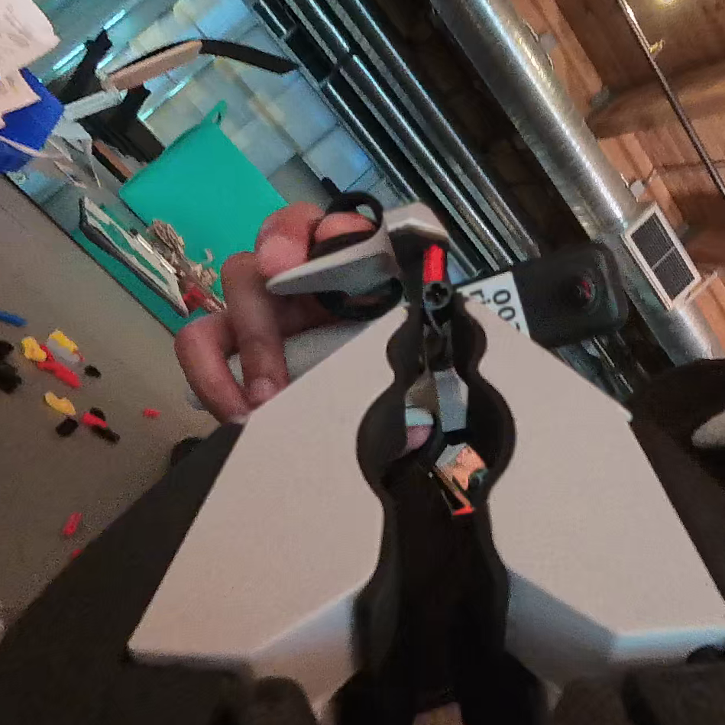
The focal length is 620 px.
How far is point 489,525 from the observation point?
0.247 ft

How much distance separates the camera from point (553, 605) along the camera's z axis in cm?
6.6

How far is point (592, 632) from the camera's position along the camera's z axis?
0.205 ft

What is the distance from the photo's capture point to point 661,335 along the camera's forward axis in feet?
14.166

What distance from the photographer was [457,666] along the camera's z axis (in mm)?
341

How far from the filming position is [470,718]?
0.326 metres

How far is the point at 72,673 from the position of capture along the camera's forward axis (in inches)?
2.62

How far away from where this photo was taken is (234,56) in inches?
59.77

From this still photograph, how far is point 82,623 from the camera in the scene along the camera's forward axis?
71 mm
